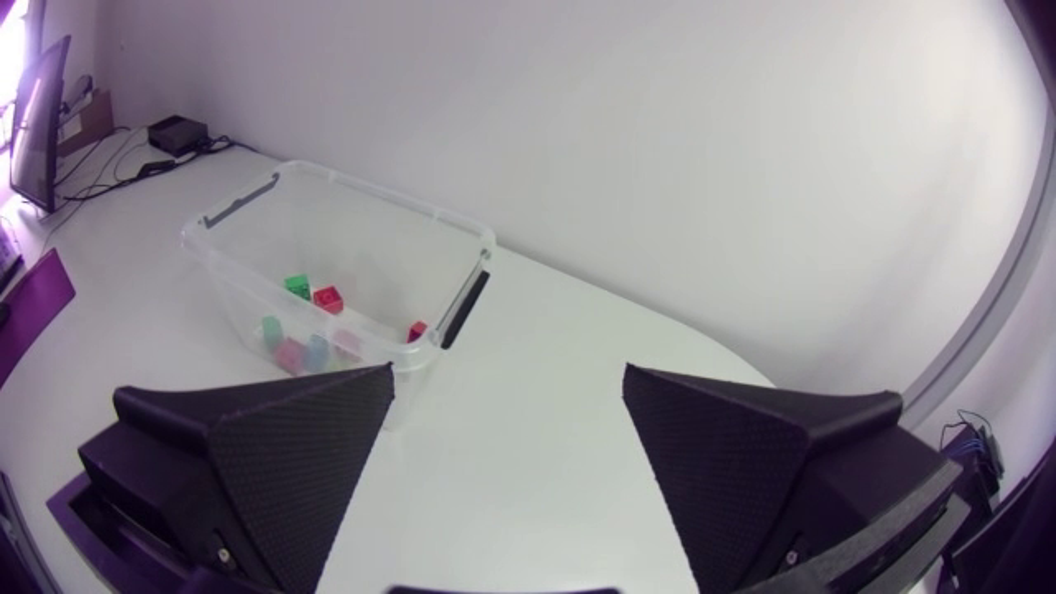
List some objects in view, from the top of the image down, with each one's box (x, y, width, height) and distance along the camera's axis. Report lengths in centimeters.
1. clear plastic storage box: [183, 162, 312, 265], 45.9 cm
2. green block: [285, 274, 25, 26], 43.1 cm
3. red block: [314, 285, 29, 30], 44.6 cm
4. green block: [261, 315, 23, 38], 31.0 cm
5. blue block: [304, 335, 24, 38], 30.1 cm
6. red block: [274, 338, 31, 37], 32.7 cm

